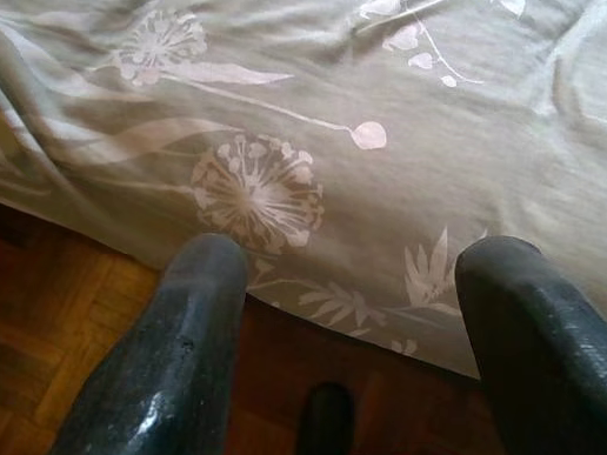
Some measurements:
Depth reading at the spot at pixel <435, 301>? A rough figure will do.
around 0.30 meters
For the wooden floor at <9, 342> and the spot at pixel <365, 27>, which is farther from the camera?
the wooden floor at <9, 342>
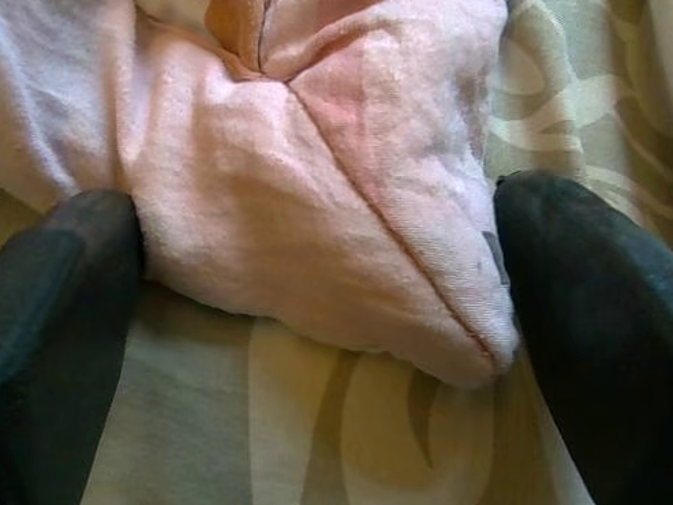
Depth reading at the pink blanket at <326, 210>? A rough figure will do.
around 0.08 meters
